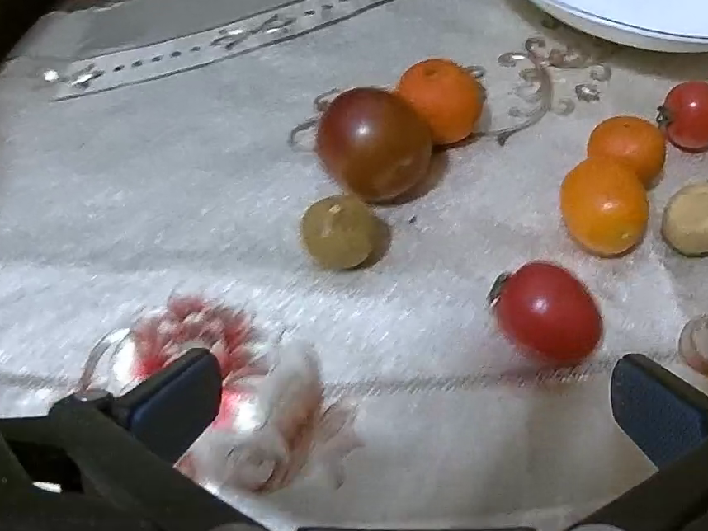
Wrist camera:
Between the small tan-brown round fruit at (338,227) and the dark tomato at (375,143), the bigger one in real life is the dark tomato.
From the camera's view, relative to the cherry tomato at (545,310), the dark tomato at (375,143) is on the left.
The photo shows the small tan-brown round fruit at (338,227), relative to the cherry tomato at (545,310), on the left.
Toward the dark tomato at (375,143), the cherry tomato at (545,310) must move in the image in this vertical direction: up.
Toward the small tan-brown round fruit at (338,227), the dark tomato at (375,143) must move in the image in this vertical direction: down.
